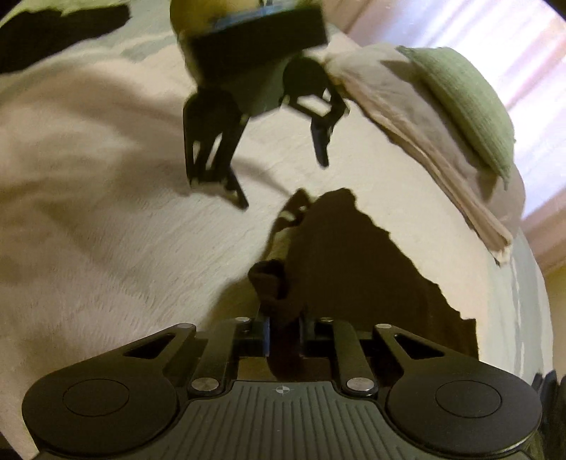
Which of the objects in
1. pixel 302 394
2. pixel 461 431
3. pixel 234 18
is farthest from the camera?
pixel 234 18

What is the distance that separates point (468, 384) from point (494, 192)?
2.302 ft

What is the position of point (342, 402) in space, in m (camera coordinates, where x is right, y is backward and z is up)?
(0.015, -0.051, -0.035)

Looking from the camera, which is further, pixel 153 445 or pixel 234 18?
pixel 234 18

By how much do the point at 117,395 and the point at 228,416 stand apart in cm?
2.8

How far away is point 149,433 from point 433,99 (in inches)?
27.11

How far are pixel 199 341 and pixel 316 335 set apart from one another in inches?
1.63

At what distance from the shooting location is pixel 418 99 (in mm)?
470

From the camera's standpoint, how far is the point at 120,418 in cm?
4.1

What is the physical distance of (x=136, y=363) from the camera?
0.061 meters

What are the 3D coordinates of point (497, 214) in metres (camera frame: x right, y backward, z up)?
(0.580, -0.513, 0.081)

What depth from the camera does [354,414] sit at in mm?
46

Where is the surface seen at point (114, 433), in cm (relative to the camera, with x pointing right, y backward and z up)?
(-3.3, -3.6, -3.8)

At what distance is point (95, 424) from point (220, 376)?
3.4 cm

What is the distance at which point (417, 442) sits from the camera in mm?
36

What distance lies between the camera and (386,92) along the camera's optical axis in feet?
1.561

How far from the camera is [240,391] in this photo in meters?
0.056

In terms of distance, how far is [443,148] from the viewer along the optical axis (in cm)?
49.9

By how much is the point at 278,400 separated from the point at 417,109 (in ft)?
2.068

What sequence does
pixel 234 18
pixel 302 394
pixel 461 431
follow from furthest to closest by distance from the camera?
pixel 234 18
pixel 302 394
pixel 461 431

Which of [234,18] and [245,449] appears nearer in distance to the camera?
[245,449]

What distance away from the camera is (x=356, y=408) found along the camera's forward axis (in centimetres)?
4.8
